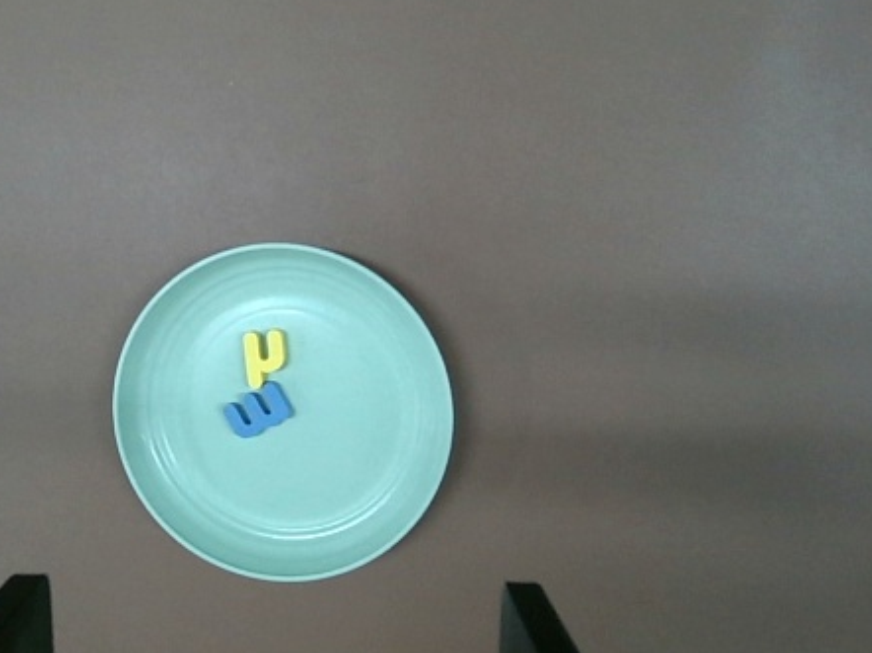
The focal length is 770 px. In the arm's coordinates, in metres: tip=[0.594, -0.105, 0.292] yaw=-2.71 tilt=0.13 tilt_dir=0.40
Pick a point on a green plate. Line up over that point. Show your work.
Green plate: pixel (369, 511)
Going straight down, the gripper lands at: (372, 392)
Gap right in the image: about -0.003 m
Gap up in the image: about -0.071 m
Image right, in the arm's axes = (cos(yaw), sin(yaw)) = (cos(-2.71), sin(-2.71)) = (-0.908, -0.418)
Image up, in the arm's axes = (-sin(yaw), cos(yaw)) = (0.418, -0.908)
Move = gap right * image right + gap up * image up = -0.003 * (-0.908, -0.418) + (-0.071) * (0.418, -0.908) = (-0.027, 0.066) m
New position = tip + move = (0.594, -0.105) + (-0.027, 0.066) = (0.567, -0.039) m
Distance to move = sqrt((-0.027)^2 + 0.066^2) = 0.071 m
Lined up to begin with (within 0.02 m)? 0.071 >= 0.02, so no
